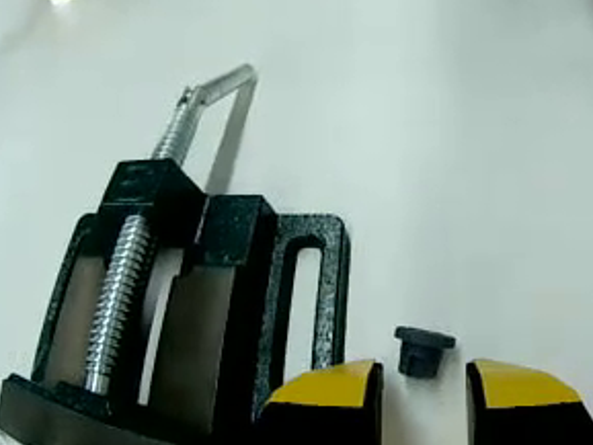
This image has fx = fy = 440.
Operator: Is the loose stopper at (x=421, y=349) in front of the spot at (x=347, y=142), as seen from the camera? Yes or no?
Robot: yes
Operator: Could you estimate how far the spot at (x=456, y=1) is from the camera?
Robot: I'd estimate 24.0 centimetres.
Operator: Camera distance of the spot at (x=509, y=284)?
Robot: Its depth is about 13.9 centimetres.
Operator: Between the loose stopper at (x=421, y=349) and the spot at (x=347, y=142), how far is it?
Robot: My estimate is 10.3 centimetres.
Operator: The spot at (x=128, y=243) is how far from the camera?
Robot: About 14.4 centimetres from the camera.
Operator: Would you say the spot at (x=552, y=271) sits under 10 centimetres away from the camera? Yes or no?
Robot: no
